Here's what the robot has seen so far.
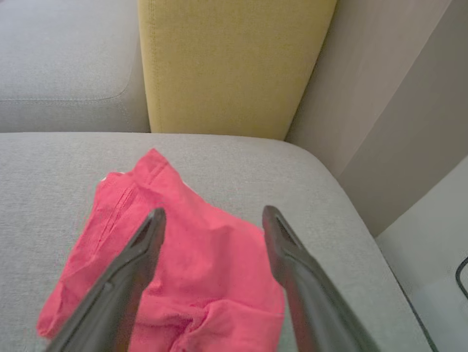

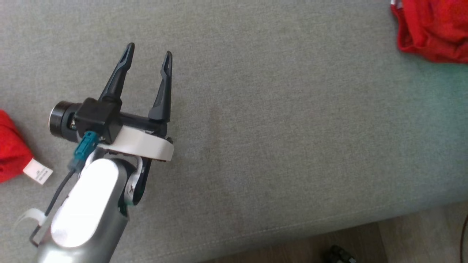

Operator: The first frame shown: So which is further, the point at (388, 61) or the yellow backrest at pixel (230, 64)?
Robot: The yellow backrest at pixel (230, 64)
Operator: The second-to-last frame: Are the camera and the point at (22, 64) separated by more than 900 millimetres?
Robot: No
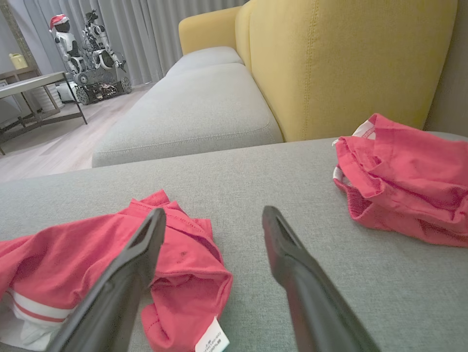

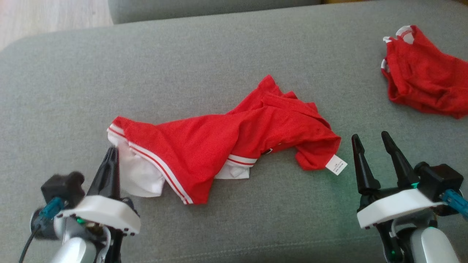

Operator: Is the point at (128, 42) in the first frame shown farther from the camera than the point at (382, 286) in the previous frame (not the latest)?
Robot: Yes
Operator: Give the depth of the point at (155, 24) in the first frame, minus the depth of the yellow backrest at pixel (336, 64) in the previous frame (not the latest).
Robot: -158 millimetres
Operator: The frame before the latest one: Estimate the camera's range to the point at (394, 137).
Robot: 285 millimetres
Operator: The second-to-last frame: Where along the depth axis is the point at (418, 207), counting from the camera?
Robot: 225 millimetres
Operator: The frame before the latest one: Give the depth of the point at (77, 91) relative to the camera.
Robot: 2952 millimetres
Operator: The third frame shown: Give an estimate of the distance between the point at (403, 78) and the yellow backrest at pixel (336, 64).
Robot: 147 millimetres
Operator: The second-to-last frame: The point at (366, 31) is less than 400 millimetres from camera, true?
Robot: No
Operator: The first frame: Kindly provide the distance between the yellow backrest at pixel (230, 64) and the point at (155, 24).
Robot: 126 millimetres
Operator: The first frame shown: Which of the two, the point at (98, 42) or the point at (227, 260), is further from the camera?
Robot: The point at (98, 42)
